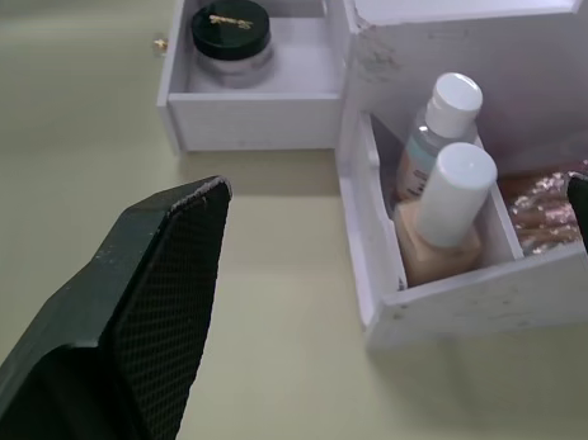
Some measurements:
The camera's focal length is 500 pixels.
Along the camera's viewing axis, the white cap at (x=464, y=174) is 191 mm out.
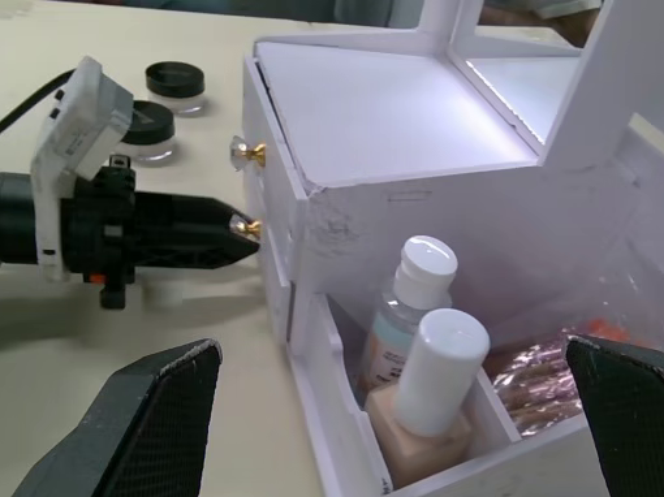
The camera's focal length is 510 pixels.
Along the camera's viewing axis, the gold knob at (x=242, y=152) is 280 mm out.
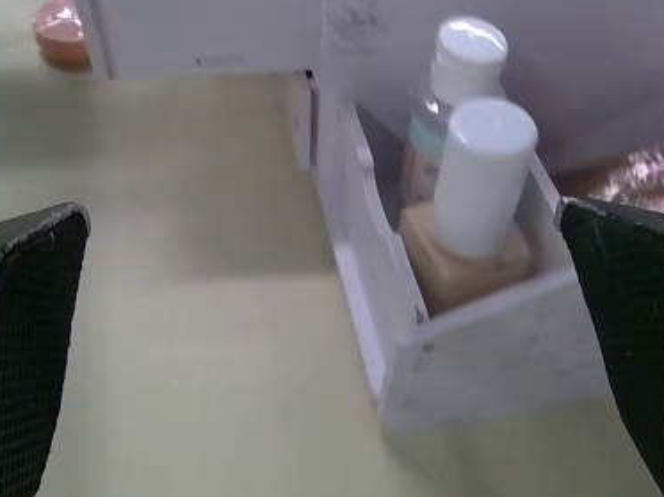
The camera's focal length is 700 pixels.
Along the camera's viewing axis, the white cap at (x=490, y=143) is 188 mm out.
